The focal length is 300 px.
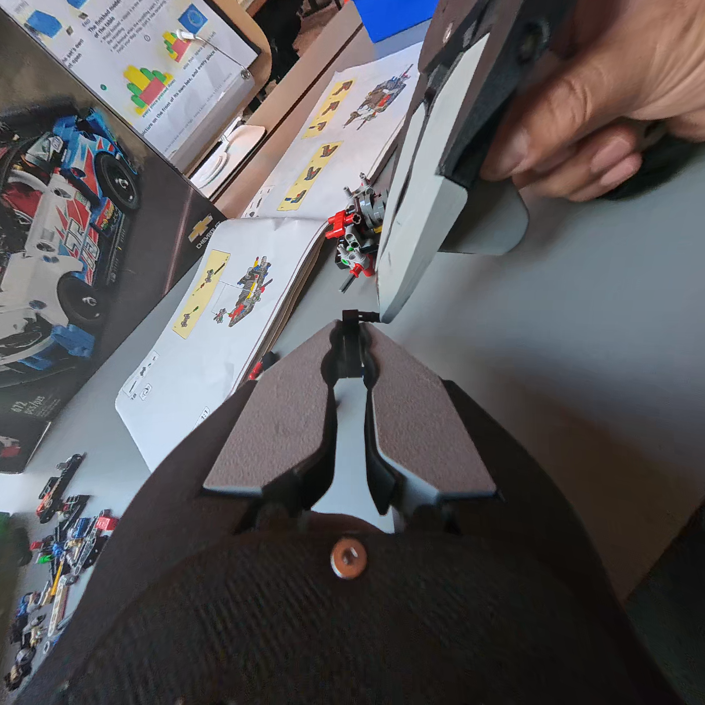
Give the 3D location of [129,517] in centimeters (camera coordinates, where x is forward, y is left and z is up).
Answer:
(5.9, 4.5, -3.3)

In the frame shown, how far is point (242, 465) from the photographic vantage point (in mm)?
69

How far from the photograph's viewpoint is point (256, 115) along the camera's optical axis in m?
0.572

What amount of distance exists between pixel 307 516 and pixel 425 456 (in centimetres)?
6.2

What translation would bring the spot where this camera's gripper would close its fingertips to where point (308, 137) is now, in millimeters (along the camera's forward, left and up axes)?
(231, 57, 264)

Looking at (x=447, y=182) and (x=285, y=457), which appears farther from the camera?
(x=447, y=182)

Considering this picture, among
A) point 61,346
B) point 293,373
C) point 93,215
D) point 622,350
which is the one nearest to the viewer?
point 293,373

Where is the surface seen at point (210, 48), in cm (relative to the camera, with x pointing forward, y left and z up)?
(40.5, 19.4, 41.6)

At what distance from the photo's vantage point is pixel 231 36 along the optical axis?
1.348 feet

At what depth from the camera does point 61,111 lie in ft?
0.906

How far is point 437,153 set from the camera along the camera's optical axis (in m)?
0.105

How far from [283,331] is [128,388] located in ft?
0.740

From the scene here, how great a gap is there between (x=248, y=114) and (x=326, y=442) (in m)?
1.134

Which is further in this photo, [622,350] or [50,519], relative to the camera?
[50,519]

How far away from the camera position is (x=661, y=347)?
0.120 meters

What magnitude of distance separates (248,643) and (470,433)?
0.201ft

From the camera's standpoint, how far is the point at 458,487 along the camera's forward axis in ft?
0.212

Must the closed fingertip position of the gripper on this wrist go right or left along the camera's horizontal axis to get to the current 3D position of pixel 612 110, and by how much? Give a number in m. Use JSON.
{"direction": "right", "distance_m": 0.089}

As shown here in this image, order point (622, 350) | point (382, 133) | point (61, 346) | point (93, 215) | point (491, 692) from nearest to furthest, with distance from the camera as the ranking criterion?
point (491, 692), point (622, 350), point (382, 133), point (93, 215), point (61, 346)

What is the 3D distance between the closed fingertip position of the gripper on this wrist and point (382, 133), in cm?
24.9

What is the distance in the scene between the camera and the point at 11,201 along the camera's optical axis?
0.291 m

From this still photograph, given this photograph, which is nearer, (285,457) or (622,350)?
(285,457)

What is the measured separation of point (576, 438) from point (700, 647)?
63 millimetres

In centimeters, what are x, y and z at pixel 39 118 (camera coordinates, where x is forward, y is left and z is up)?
(27.2, 28.8, 21.5)

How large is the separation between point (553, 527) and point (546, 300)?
0.412 ft

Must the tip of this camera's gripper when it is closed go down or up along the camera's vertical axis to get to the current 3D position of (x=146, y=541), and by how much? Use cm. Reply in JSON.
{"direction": "down", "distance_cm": 5.0}

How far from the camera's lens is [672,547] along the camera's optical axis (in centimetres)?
9.7
